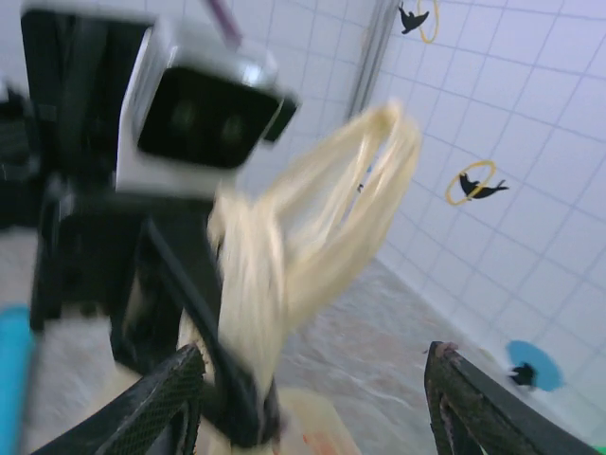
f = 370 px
* **the blue cylindrical tube left or right of hand:** left
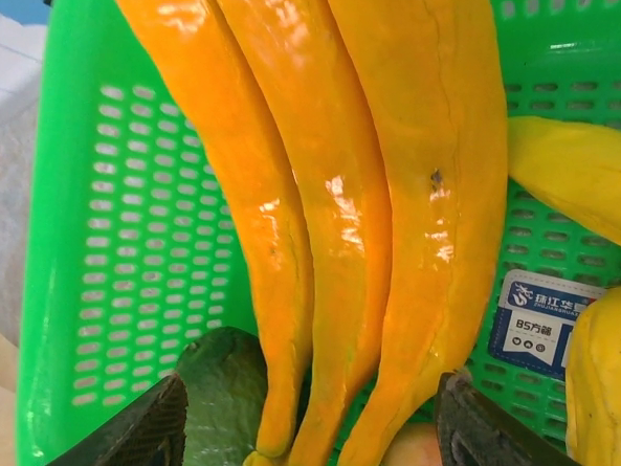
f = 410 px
* **the wrinkled yellow fruit seen at (598, 372) left or right of hand:** right
